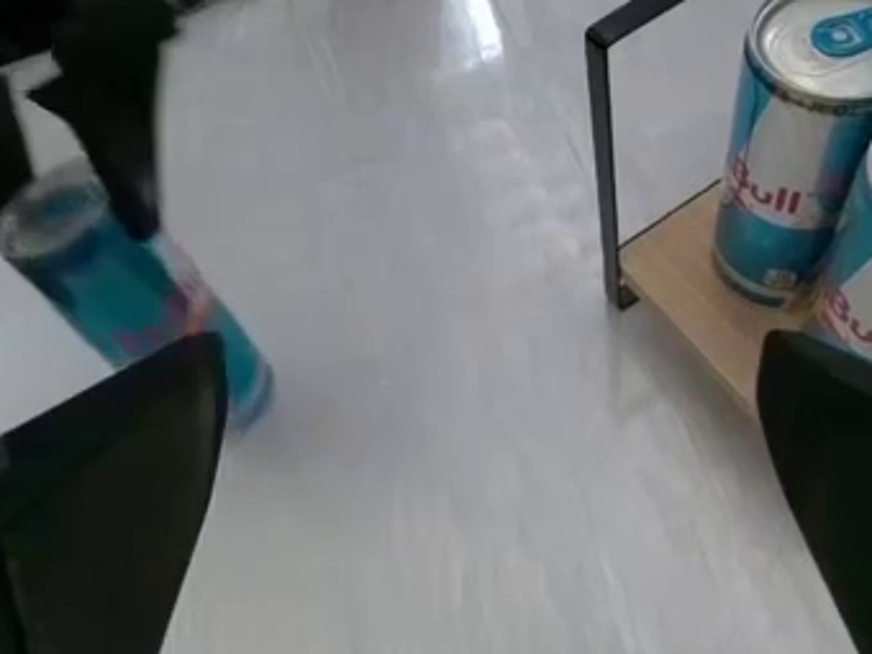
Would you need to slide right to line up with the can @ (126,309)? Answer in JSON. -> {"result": false}
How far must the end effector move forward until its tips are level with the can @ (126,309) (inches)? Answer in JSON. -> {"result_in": 7.6}
